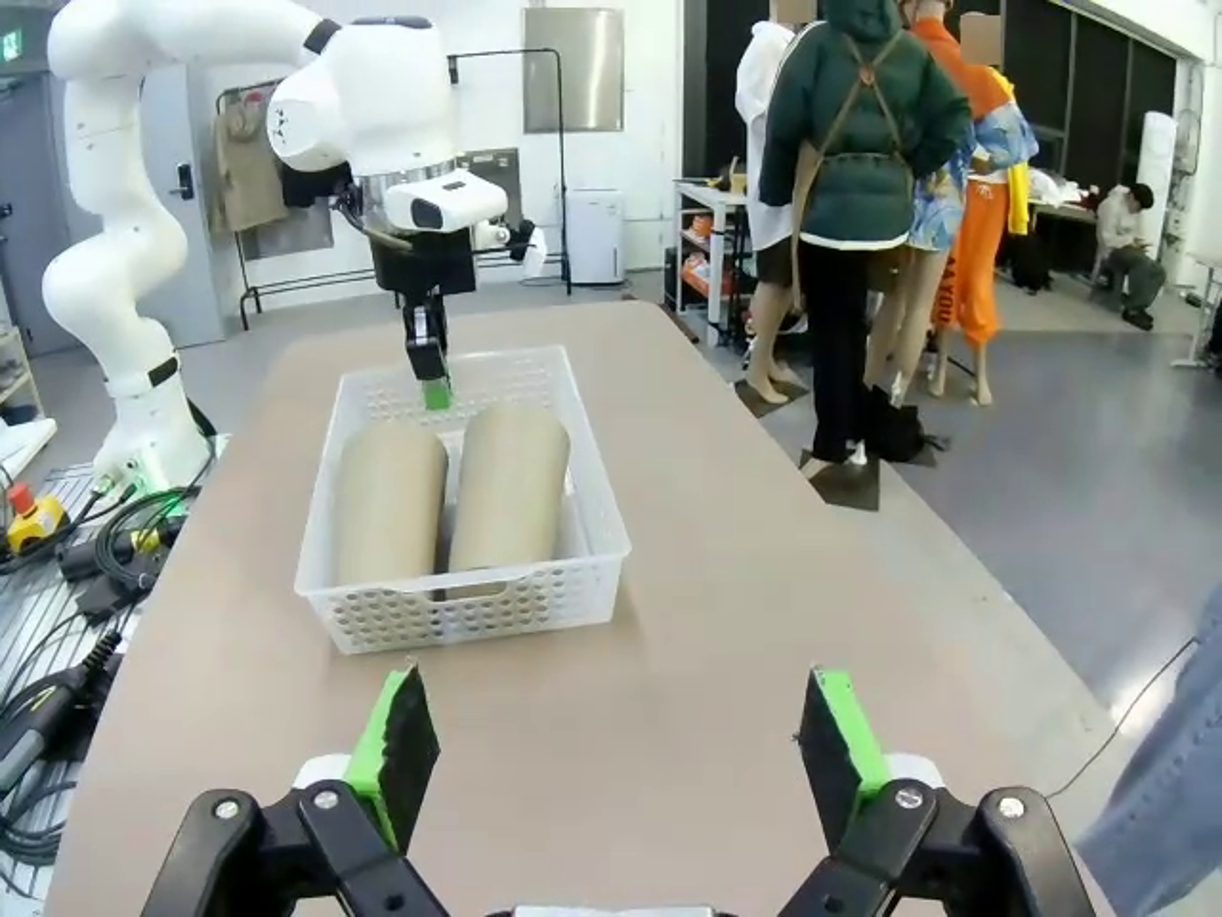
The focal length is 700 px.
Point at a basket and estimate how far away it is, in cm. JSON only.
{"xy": [569, 591], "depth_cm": 44.1}
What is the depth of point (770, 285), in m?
2.38
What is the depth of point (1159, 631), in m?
1.51
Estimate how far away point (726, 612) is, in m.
0.48
